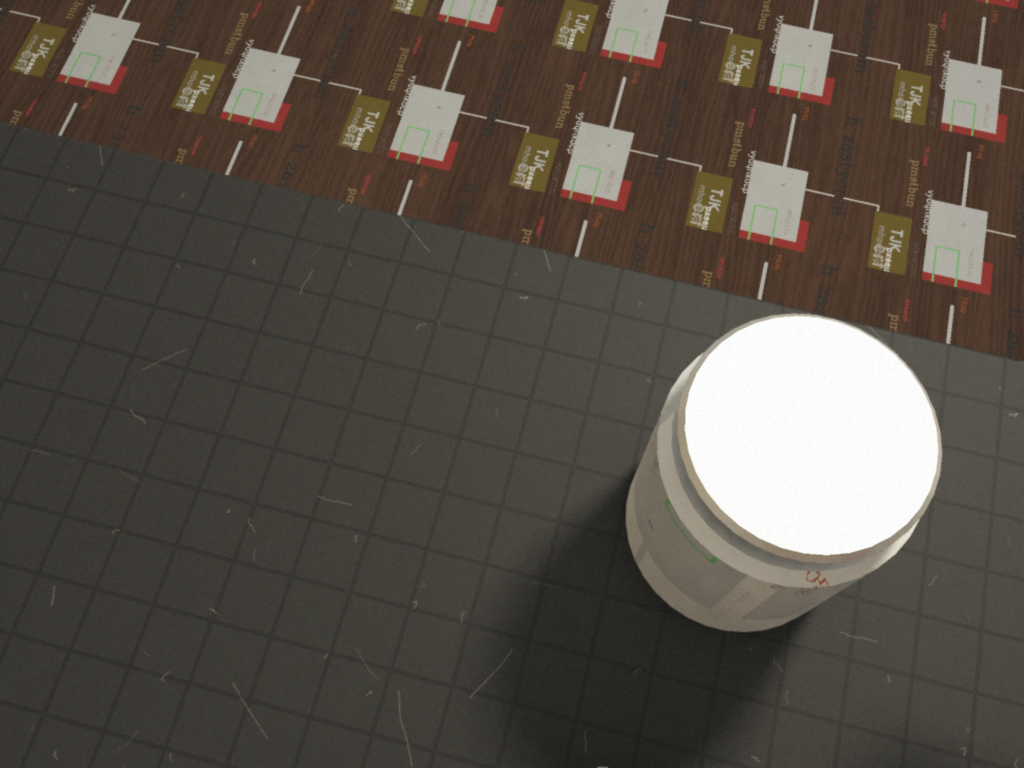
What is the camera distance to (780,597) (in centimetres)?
31.3

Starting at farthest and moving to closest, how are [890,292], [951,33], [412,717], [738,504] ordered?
[951,33], [890,292], [412,717], [738,504]

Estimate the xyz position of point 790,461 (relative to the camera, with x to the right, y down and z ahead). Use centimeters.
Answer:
(7.9, 2.2, 29.1)

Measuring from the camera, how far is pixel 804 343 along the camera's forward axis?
11.99 inches

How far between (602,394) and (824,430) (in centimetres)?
13.3

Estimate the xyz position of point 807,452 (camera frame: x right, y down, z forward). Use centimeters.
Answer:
(8.4, 1.9, 29.2)

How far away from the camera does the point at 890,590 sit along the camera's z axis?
0.388 m

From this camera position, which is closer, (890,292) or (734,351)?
(734,351)

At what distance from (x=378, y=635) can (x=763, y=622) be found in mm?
138

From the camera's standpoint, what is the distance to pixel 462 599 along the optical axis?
0.385 meters

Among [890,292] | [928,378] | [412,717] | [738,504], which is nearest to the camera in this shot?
[738,504]

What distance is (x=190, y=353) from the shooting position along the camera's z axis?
1.381 ft

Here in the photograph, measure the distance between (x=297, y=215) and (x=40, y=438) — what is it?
0.454ft

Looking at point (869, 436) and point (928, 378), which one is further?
point (928, 378)

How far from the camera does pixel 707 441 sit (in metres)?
0.293

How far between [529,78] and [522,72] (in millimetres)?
14

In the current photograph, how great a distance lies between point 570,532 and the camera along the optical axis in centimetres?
39.5

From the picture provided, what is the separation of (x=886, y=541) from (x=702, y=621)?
0.344ft

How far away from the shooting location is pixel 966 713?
1.218ft

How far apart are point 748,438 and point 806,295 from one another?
1074 millimetres

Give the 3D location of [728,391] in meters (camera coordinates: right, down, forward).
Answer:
(0.063, 0.002, 0.299)

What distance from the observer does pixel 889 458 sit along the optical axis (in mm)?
291
